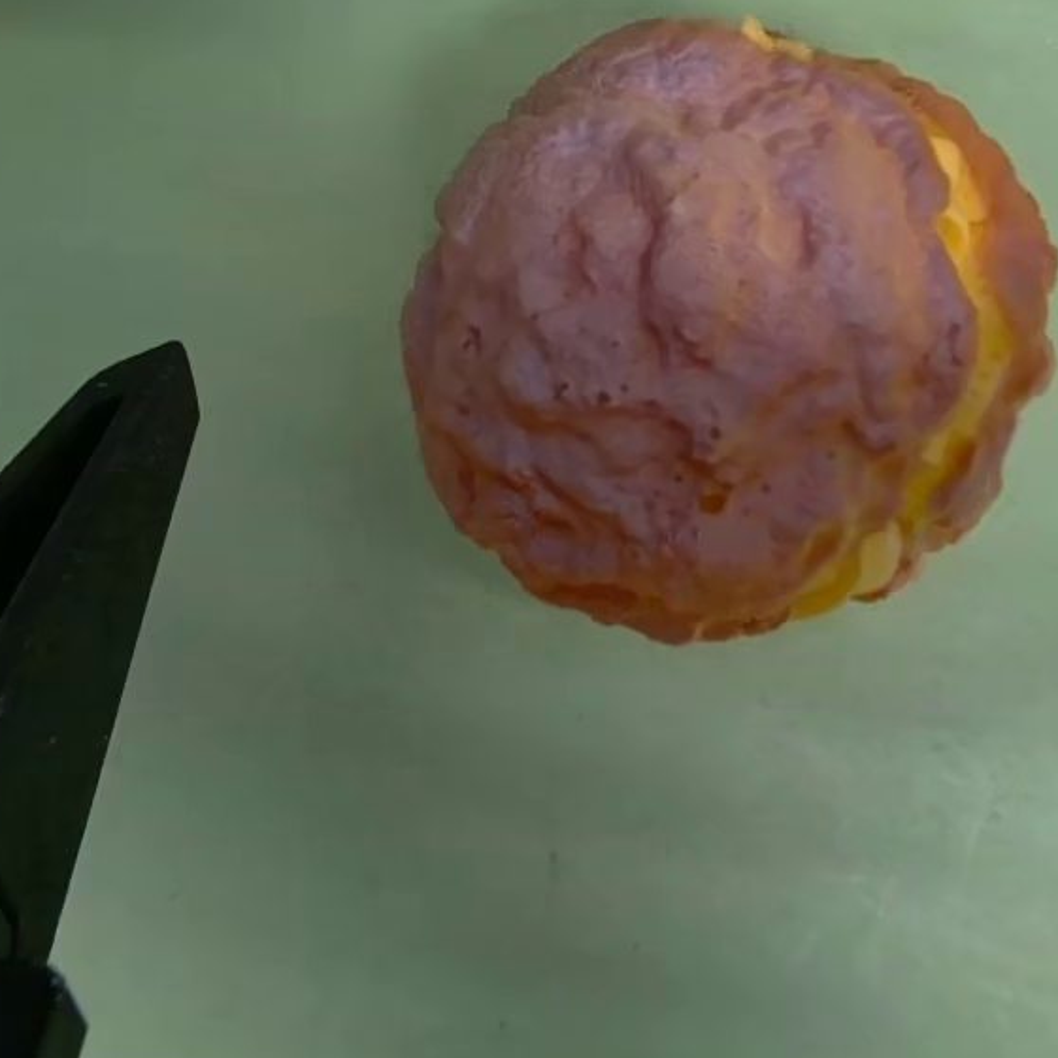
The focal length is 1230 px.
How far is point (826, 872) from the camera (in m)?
0.177
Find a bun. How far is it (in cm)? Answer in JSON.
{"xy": [725, 332], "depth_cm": 11.7}
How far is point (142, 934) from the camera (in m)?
0.178
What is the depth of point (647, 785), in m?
0.177
